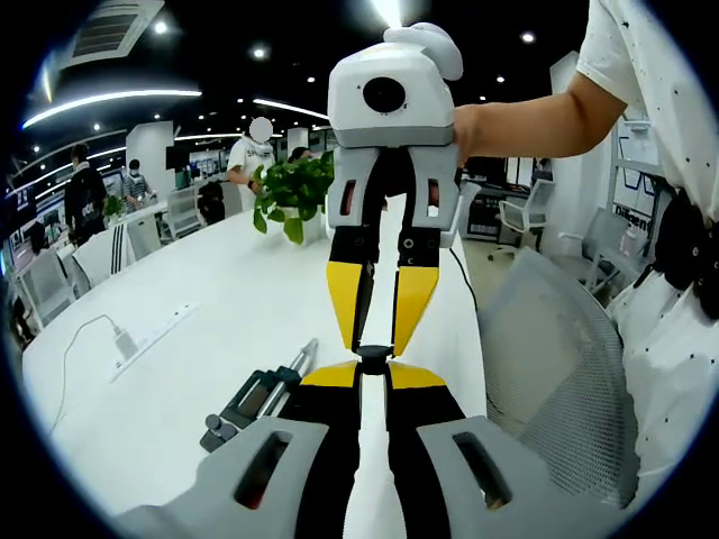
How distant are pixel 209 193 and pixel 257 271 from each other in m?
3.876

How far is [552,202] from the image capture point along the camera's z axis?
190.4cm

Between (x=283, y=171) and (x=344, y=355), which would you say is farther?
(x=283, y=171)

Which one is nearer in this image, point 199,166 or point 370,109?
point 370,109

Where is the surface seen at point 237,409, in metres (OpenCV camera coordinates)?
(-0.149, 0.167, 0.200)

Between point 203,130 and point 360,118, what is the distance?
668.8 centimetres

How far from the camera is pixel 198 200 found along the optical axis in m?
2.570

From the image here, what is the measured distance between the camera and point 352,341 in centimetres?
12.1

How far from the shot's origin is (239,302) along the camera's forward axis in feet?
1.485

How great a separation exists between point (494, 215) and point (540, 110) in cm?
288.8

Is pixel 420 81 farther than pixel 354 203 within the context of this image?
No

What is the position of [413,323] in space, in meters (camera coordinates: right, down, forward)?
(0.022, 0.031, 0.114)

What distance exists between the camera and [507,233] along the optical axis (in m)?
2.666

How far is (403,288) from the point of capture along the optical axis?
0.385ft

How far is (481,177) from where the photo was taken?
2979 millimetres

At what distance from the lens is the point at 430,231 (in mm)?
123

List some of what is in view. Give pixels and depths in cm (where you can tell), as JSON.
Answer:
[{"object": "vise", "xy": [264, 398], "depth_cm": 23.0}, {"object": "mesh chair", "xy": [551, 372]}, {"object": "stopper", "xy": [373, 357], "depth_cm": 11.6}]

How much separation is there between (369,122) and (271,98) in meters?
5.898
